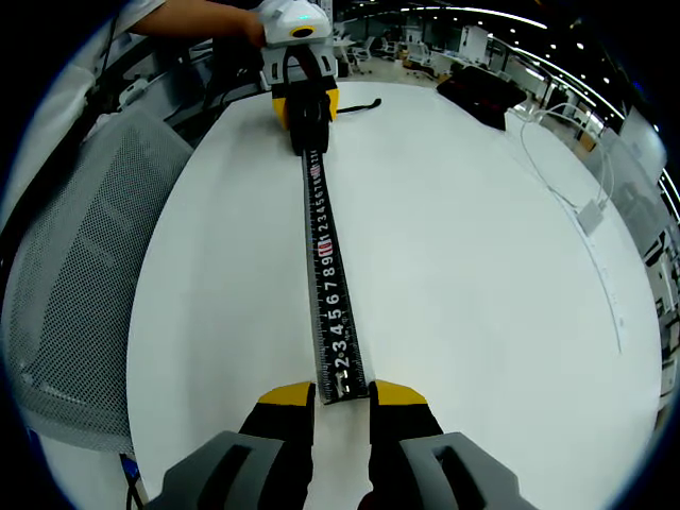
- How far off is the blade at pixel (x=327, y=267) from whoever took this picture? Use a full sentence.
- From the lens, the blade at pixel (x=327, y=267) is about 6.1 in away.
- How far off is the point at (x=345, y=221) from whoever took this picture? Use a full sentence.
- From the lens, the point at (x=345, y=221) is about 7.3 in away.
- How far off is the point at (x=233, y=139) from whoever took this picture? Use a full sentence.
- From the lens, the point at (x=233, y=139) is about 10.9 in away.
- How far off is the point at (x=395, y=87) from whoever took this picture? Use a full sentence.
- From the lens, the point at (x=395, y=87) is about 15.8 in away.
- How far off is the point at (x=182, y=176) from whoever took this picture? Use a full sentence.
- From the lens, the point at (x=182, y=176) is about 9.3 in away.
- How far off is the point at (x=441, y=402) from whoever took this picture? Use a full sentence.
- From the lens, the point at (x=441, y=402) is about 4.7 in away.
